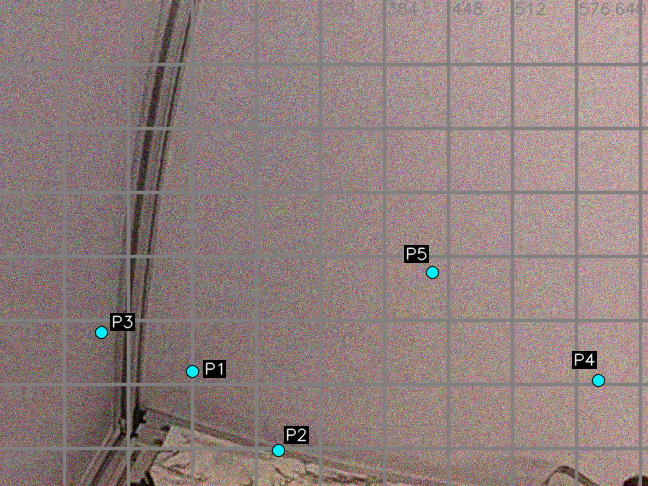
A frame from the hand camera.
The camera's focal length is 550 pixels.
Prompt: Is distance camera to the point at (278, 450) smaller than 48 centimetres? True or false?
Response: false

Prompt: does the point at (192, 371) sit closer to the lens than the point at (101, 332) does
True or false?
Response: false

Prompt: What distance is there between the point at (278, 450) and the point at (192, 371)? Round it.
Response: 16 centimetres

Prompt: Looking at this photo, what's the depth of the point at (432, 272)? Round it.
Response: 61 centimetres

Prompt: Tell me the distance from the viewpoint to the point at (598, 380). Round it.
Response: 64 centimetres

